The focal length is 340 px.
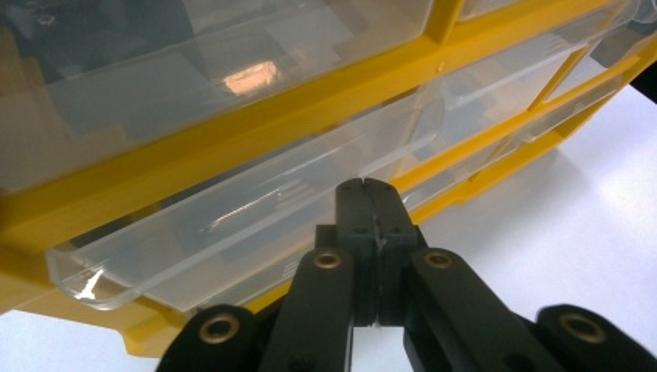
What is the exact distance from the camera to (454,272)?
72 millimetres

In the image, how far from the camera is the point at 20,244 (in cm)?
7.1

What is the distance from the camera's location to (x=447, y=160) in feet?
0.654

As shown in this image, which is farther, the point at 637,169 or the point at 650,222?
the point at 637,169

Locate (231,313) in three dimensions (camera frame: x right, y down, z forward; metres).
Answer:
(-0.019, 0.024, 0.064)

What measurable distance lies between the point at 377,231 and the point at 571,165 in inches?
14.03

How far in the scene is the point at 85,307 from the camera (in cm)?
8.2

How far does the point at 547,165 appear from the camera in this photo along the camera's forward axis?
1.136 ft

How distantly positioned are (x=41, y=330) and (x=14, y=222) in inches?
9.98

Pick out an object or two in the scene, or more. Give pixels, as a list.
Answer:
- clear drawer [256,225]

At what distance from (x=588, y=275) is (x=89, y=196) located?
1.201 feet

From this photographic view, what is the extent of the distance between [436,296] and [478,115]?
0.144 m

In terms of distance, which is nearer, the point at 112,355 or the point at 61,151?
the point at 61,151

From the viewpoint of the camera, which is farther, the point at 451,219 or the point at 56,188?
the point at 451,219

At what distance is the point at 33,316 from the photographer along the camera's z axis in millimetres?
252

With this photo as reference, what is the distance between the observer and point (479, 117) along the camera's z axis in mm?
185

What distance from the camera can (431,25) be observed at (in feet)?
0.319

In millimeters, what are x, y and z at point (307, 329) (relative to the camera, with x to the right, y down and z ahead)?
(-4, 25, 58)
